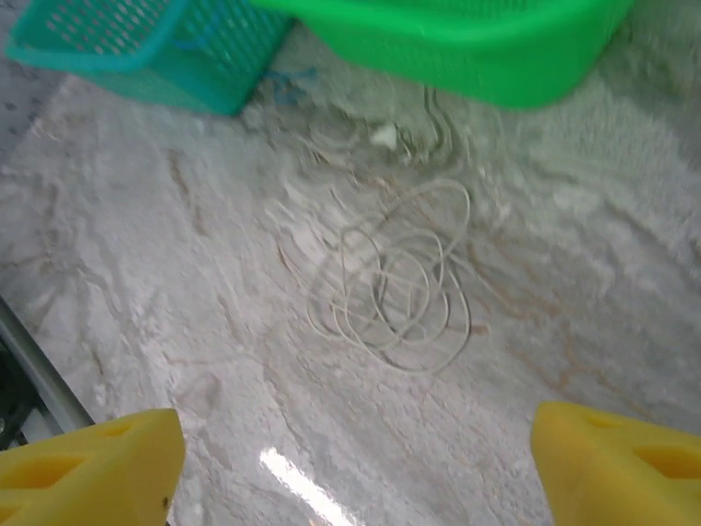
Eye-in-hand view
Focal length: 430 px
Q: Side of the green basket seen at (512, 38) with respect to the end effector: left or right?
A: I'd say right.
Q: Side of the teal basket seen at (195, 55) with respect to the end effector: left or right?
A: I'd say left.
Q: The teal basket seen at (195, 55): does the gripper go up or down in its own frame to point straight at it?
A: It's up.
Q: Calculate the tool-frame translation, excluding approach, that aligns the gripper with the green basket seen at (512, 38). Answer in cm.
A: It's 6.4 cm right and 8.1 cm up.
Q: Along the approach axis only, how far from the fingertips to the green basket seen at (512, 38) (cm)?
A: 12.4 cm or so.
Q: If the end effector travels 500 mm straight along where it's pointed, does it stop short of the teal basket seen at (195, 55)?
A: No.
